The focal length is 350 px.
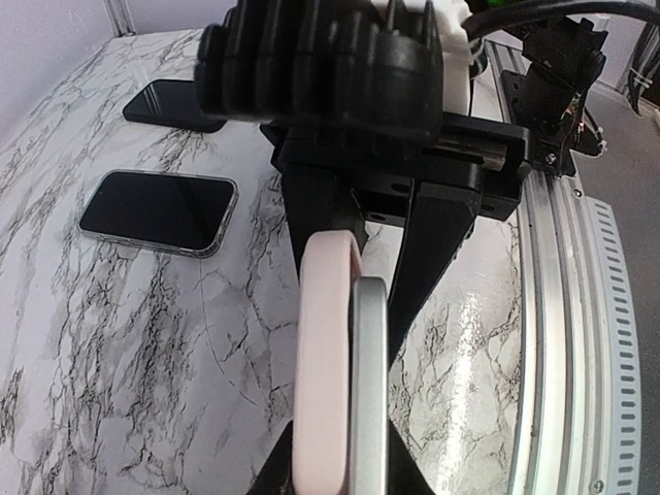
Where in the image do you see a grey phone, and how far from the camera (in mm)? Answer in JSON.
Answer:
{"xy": [370, 392], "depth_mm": 69}

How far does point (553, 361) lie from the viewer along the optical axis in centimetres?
21.8

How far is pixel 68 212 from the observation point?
282 mm

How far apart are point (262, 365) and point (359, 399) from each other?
6.47 inches

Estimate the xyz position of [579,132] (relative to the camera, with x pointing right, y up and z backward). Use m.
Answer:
(0.309, 0.155, -0.351)

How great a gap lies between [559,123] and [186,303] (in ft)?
1.397

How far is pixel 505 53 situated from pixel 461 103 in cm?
48.9

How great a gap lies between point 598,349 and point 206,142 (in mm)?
406

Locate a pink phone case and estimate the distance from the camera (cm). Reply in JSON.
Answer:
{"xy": [328, 361], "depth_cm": 7.5}

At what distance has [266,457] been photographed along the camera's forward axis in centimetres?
18.7

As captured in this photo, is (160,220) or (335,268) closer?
(335,268)

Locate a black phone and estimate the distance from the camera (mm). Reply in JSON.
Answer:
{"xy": [176, 103], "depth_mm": 345}

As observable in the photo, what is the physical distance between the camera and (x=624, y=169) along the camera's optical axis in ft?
1.088

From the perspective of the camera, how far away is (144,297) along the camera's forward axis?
0.785 feet

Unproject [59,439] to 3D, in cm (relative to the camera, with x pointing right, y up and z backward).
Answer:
(-20.8, -13.9, -17.8)

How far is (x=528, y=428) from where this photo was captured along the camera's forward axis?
195 mm

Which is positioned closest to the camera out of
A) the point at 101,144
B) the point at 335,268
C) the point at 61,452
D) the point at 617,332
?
the point at 335,268

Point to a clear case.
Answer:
(158, 211)

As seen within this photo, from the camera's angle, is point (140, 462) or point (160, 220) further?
point (160, 220)

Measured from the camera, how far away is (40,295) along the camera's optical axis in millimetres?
236

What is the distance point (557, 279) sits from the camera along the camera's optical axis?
25.3 centimetres
